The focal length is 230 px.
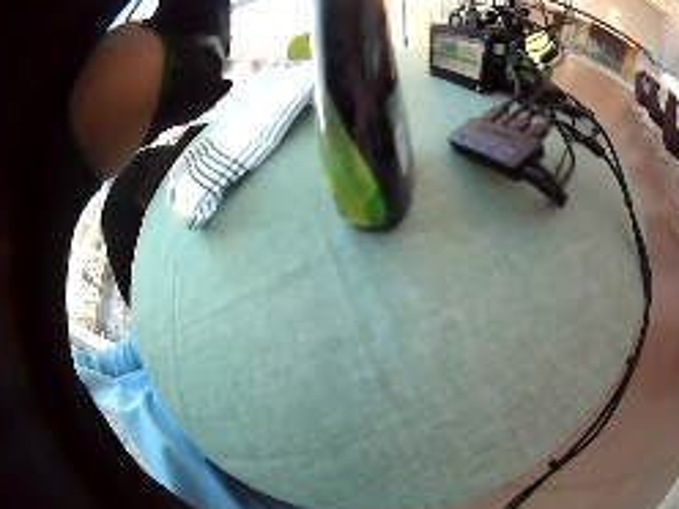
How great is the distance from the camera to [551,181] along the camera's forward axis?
11.7 centimetres

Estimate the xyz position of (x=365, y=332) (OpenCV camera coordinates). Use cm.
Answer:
(1.5, 5.0, 13.9)

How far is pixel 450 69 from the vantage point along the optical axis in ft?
0.84

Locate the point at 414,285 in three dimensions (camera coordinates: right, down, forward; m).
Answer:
(0.049, 0.021, 0.142)

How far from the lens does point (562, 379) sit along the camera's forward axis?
0.08m

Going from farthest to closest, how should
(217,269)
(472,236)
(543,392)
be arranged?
(217,269), (472,236), (543,392)

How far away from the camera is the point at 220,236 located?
0.21 metres

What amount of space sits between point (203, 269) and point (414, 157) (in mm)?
238

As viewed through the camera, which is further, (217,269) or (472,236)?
(217,269)

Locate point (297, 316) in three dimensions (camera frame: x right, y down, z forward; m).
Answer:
(-0.031, 0.044, 0.157)

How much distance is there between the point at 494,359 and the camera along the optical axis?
4.11 inches

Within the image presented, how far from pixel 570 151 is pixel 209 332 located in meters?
0.40

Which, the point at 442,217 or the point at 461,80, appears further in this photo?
the point at 461,80

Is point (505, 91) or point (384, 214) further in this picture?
point (505, 91)

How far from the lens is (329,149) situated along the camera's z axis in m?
0.13

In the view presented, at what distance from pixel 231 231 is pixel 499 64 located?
0.45m

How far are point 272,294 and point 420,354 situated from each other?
114 mm

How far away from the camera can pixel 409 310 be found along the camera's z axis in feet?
0.45

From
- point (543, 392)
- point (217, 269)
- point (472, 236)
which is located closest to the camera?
point (543, 392)

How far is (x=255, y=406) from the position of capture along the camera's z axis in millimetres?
133

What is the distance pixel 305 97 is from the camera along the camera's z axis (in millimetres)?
283

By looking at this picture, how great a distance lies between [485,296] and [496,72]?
0.36m

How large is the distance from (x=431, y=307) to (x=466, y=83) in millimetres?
355
